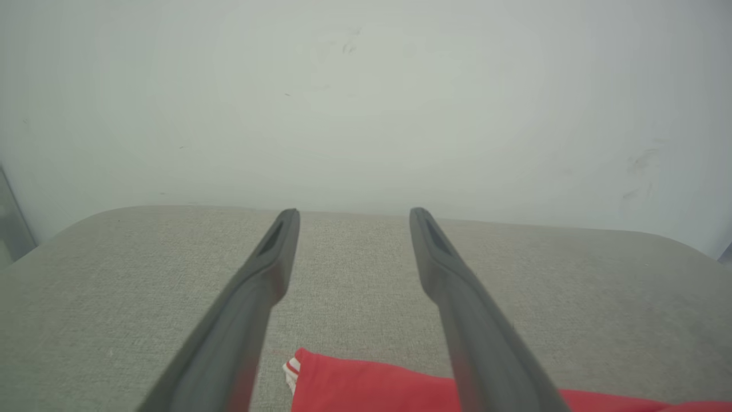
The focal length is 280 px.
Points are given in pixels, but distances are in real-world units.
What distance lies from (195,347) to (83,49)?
69.4cm

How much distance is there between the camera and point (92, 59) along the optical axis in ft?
1.602

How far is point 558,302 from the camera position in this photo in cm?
31.7

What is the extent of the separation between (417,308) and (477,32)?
499mm

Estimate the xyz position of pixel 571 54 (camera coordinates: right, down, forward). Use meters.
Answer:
(0.413, -0.279, 0.542)

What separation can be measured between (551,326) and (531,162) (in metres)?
0.449

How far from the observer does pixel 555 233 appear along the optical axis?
0.484 metres

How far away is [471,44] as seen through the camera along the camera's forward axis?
0.522 meters

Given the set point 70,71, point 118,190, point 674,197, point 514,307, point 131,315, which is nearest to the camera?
point 131,315

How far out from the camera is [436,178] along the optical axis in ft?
2.073

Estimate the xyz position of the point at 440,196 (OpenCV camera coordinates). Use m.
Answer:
(0.178, 0.003, 0.653)

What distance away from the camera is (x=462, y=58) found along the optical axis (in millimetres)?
531

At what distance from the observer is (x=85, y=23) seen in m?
0.464

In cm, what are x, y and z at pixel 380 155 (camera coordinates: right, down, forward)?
(3.6, -8.5, 59.9)

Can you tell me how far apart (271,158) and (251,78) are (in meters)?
0.155

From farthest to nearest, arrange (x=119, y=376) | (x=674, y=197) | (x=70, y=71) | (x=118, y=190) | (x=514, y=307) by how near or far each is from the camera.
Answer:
(x=674, y=197) > (x=118, y=190) > (x=70, y=71) > (x=514, y=307) > (x=119, y=376)

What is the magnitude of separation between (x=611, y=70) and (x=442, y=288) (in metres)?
0.746

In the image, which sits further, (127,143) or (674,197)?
(674,197)

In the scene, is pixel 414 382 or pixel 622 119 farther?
pixel 622 119

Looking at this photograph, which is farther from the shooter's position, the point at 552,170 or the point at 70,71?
the point at 552,170

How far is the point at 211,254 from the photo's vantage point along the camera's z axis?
33.8cm

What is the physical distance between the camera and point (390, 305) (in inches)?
11.42
